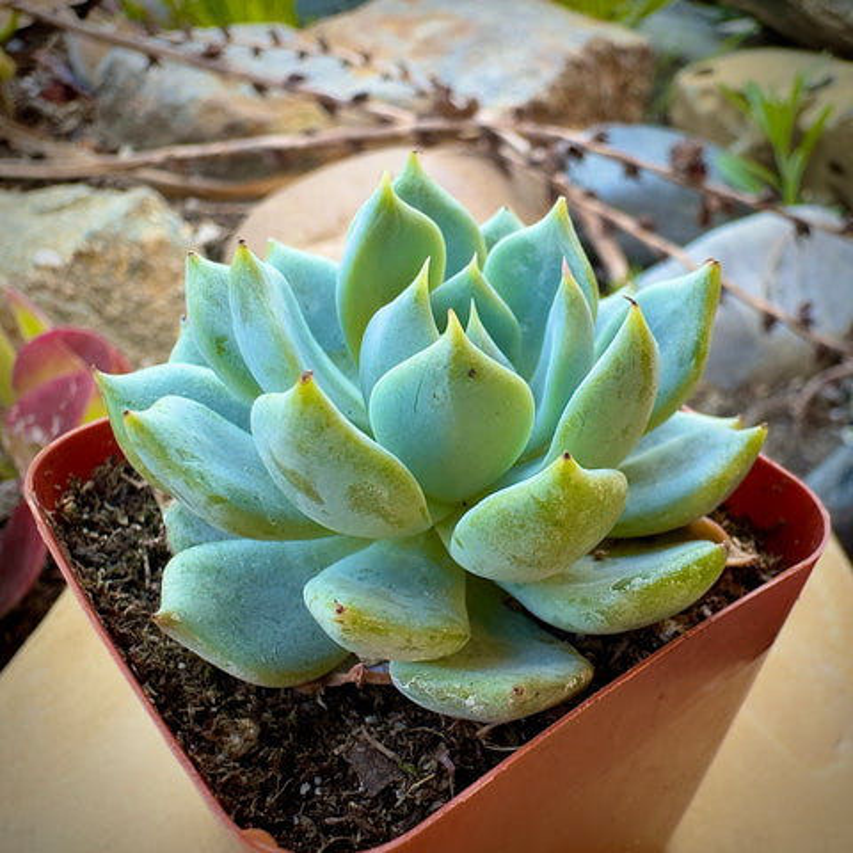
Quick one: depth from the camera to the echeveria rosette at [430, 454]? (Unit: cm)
about 17.2 centimeters
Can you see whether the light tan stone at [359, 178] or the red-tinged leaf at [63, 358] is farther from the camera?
the light tan stone
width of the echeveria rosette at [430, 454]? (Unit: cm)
about 7.6 centimeters
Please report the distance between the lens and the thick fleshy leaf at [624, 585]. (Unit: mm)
about 169 millimeters
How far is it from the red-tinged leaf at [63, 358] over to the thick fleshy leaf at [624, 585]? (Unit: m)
about 0.112 meters
